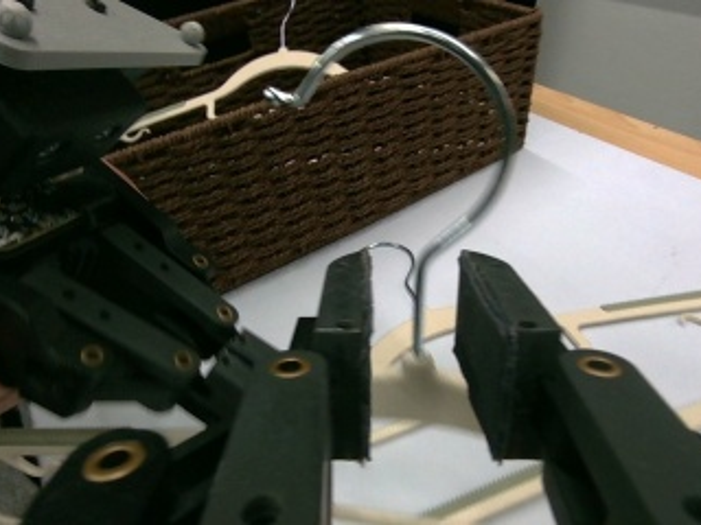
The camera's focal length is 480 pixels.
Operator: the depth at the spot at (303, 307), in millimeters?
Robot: About 329mm from the camera.
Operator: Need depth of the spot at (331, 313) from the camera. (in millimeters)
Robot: About 82mm.
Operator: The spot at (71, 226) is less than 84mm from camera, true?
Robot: no
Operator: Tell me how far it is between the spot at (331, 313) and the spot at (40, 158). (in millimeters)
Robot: That's roughly 99mm.
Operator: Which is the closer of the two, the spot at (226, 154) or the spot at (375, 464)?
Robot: The spot at (375, 464) is closer.
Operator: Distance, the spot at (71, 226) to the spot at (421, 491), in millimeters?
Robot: Estimated: 188mm.
